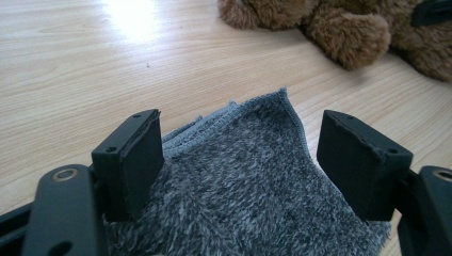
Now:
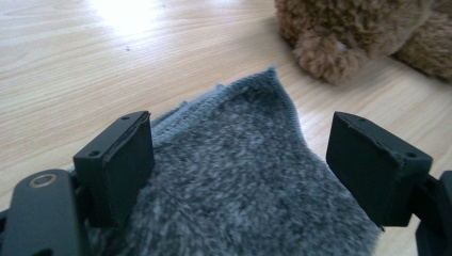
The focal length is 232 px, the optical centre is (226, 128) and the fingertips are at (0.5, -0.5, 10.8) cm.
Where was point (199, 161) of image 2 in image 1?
[214, 171]
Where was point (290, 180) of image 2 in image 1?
[297, 194]
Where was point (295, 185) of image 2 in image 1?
[302, 198]
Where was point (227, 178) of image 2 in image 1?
[240, 188]
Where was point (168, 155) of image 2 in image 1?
[186, 164]
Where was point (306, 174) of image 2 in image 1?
[312, 188]
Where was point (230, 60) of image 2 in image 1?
[242, 79]
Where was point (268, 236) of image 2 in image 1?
[276, 244]
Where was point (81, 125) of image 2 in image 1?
[104, 134]
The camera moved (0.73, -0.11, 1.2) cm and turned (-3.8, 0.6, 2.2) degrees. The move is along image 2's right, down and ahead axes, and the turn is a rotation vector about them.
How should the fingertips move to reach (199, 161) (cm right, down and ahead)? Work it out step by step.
In image 1: (214, 171)
Lens distortion: small
With the camera's turn undone = (214, 171) rotated by (3.8, -0.6, -2.2) degrees = (213, 156)
Shift in x = 213 - 199 = 14 px
Pixels from centre = 213 - 226 = -13 px
Depth = (focal length * move right - pixels from centre * move ahead) / shift = (232 * 0.73 - (-13) * 1.2) / 14 = (169.36 - (-15.6)) / 14 = 184.96 / 14 = 13.2 cm
Right of the camera = (x - centre x) * depth / focal length = (199 - 226) * 13.2 / 232 = -1.5 cm
Down from the camera = (y - centre y) * depth / focal length = (161 - 128) * 13.2 / 232 = 1.9 cm
Offset = (right, down, depth) - fingertips = (-1.5, 1.9, 13.2) - (0.5, -0.5, 10.8) = (-2.0, 2.4, 2.4) cm
Would closing now pinch that exact spot? no
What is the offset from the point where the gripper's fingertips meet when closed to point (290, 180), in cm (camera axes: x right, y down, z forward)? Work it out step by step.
In image 1: (297, 194)
Lens distortion: small
With the camera's turn undone = (297, 194) rotated by (3.8, -0.6, -2.2) degrees = (295, 175)
Shift in x = 295 - 290 = 5 px, too small to triangulate
Depth ≈ 13.8 cm
Right of the camera = (x - centre x) * depth / focal length = (290 - 226) * 13.8 / 232 = 3.8 cm
Down from the camera = (y - centre y) * depth / focal length = (180 - 128) * 13.8 / 232 = 3.1 cm
Offset = (right, down, depth) - fingertips = (3.8, 3.1, 13.8) - (0.5, -0.5, 10.8) = (3.3, 3.6, 3.0) cm
Would closing now pinch that exact spot? no
